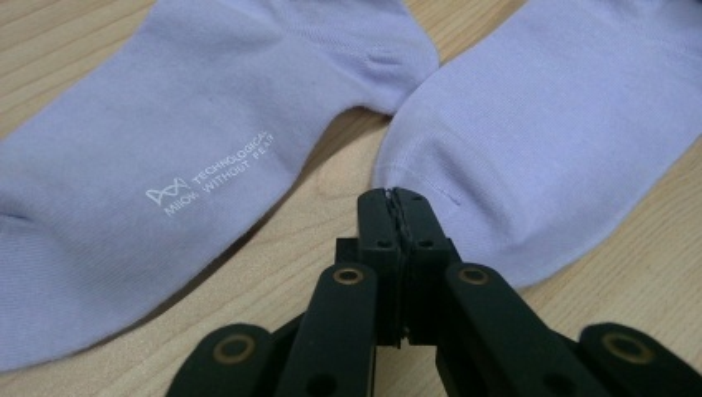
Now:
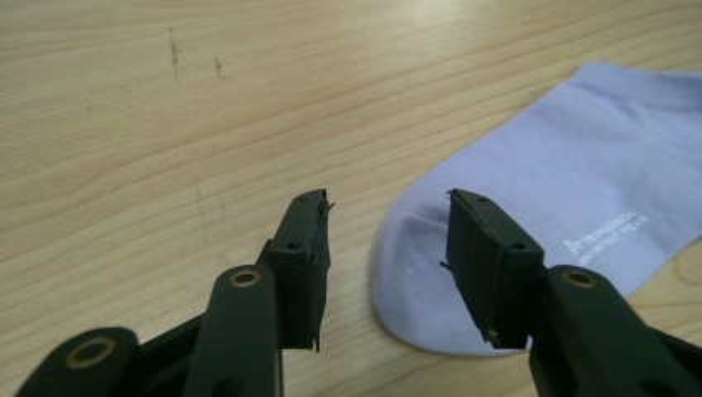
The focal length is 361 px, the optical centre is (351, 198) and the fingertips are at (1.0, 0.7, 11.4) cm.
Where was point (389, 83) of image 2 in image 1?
out of view
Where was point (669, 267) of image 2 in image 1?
[309, 185]
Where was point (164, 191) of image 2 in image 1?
out of view
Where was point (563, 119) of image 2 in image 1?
[182, 33]
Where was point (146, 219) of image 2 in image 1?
out of view
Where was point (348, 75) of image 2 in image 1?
out of view
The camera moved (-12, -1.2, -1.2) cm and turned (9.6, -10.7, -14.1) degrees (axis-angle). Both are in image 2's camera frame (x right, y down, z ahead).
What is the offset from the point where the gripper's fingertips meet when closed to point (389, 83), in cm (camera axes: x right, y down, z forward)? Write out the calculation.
Same point in image 1: out of view, so can't triangulate
Depth: about 18.0 cm
Right of the camera = (x - centre x) * depth / focal length = (389 - 351) * 18.0 / 361 = 1.9 cm
Down from the camera = (y - centre y) * depth / focal length = (83 - 198) * 18.0 / 361 = -5.7 cm
Offset = (right, down, depth) - fingertips = (1.9, -5.7, 18.0) - (1.0, 0.7, 11.4) = (0.9, -6.4, 6.6) cm
Between the fingers? no
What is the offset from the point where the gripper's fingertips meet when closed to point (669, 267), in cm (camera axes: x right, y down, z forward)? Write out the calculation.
Same point in image 1: (309, 185)
Lens distortion: small
With the camera's turn undone = (309, 185) rotated by (-9.6, 10.7, 14.1) degrees = (373, 244)
Disparity in x = 373 - 669 = -296 px
Pixels from centre = 373 - 351 = 22 px
Depth = (focal length * move right - pixels from centre * move ahead) / disparity = (361 * (-12) - 22 * (-1.2)) / (-296) = (-4332 - (-26.4)) / (-296) = -4305.6 / (-296) = 14.5 cm
Right of the camera = (x - centre x) * depth / focal length = (669 - 351) * 14.5 / 361 = 12.8 cm
Down from the camera = (y - centre y) * depth / focal length = (267 - 198) * 14.5 / 361 = 2.8 cm
Offset = (right, down, depth) - fingertips = (12.8, 2.8, 14.5) - (1.0, 0.7, 11.4) = (11.8, 2.1, 3.1) cm
Between the fingers? no
